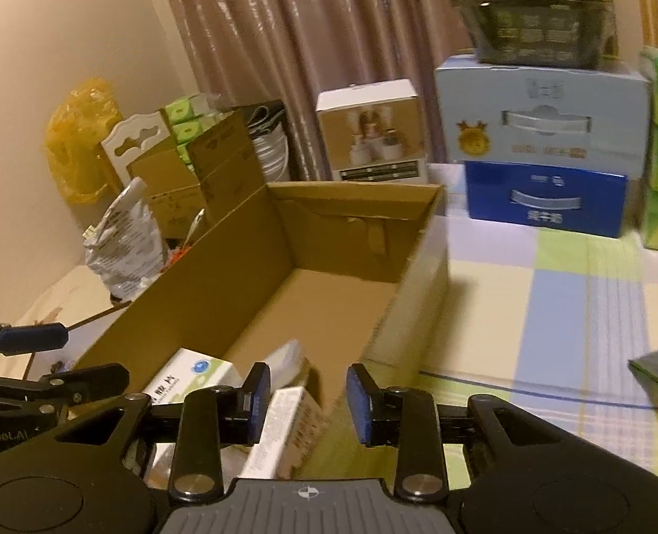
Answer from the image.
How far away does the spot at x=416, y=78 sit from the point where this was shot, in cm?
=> 128.8 cm.
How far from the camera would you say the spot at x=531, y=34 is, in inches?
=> 13.4 in.
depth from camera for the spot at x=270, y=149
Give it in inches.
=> 58.3 in.
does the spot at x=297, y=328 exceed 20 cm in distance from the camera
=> Yes.
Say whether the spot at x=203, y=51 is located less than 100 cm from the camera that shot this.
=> No.
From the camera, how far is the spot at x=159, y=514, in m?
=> 0.047 m.
